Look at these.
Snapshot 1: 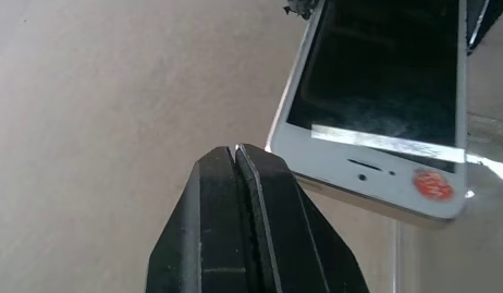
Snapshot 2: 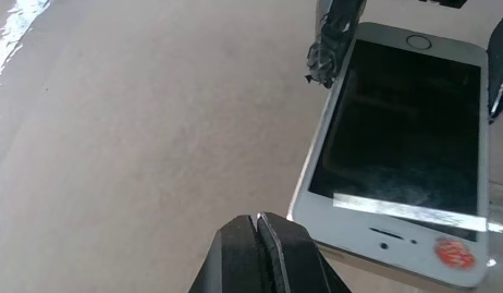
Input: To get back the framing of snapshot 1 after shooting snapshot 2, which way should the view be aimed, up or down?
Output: down
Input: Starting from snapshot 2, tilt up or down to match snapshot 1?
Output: down
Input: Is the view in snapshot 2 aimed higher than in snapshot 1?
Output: yes
